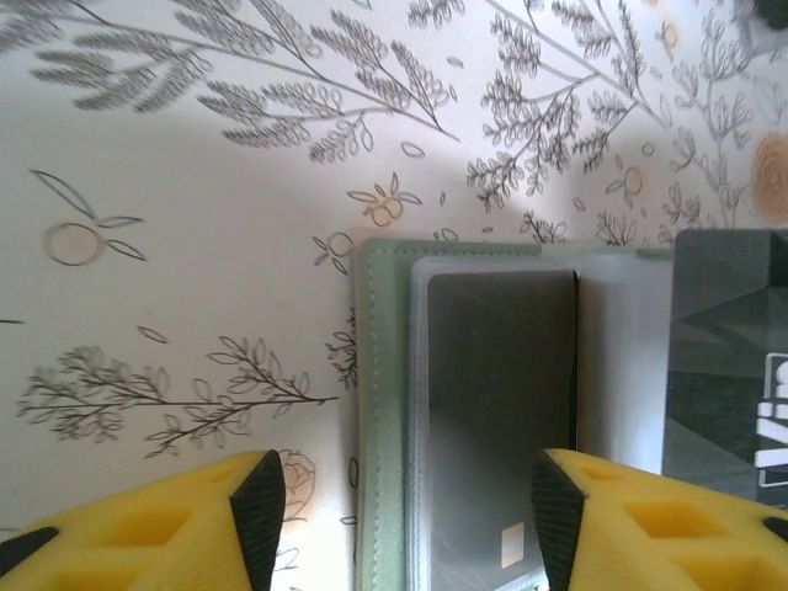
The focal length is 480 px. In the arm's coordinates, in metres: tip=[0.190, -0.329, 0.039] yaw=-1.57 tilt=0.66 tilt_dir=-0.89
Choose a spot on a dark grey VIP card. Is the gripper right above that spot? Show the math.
Dark grey VIP card: at (501, 335)
Where the gripper would land: (357, 437)
Offset right in the image ~ 0.037 m
Offset up in the image ~ 0.022 m
Image right, in the arm's axes = (cos(yaw), sin(yaw)) = (cos(-1.57), sin(-1.57)) = (0.001, -1.000)
Image up, in the arm's axes = (-sin(yaw), cos(yaw)) = (1.000, 0.001)
Move = offset right * image right + offset up * image up = 0.037 * (0.001, -1.000) + 0.022 * (1.000, 0.001) = (0.022, -0.037) m
New position = tip + move = (0.190, -0.329) + (0.022, -0.037) = (0.212, -0.366) m
Distance to move = sqrt(0.022**2 + (-0.037)**2) = 0.043 m
Lined up (within 0.02 m)? 0.043 >= 0.02, so no
